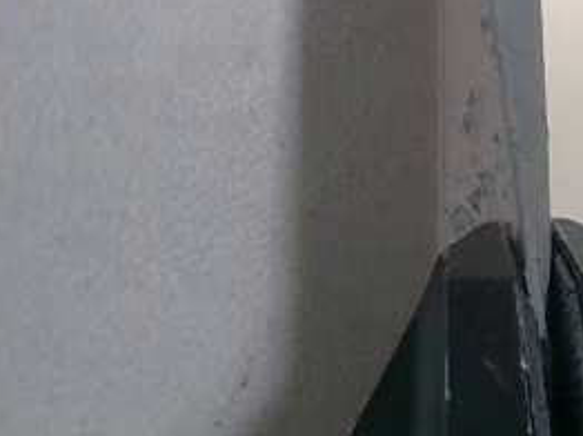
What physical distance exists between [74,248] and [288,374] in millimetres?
29

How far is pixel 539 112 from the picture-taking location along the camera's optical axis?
0.303ft

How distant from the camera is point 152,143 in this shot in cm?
11.3

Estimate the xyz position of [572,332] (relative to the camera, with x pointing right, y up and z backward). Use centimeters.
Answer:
(2.3, -0.9, -7.0)

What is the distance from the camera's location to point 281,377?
0.329 feet

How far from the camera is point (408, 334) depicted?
0.235 feet

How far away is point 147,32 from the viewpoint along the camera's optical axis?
4.73 inches

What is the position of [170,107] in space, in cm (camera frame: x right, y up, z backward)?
(-1.5, 1.4, -11.5)

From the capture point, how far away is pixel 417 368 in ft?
0.224

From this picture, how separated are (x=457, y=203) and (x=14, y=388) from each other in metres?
0.053

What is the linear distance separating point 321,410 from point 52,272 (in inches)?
1.35

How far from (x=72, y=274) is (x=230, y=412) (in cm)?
2.4

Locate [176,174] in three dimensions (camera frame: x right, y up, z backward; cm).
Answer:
(-1.3, 0.5, -11.1)

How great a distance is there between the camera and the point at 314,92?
0.115 metres

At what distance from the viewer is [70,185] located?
11.1 centimetres

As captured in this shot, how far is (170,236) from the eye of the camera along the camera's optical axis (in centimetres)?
10.8

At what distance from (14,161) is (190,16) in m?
0.029
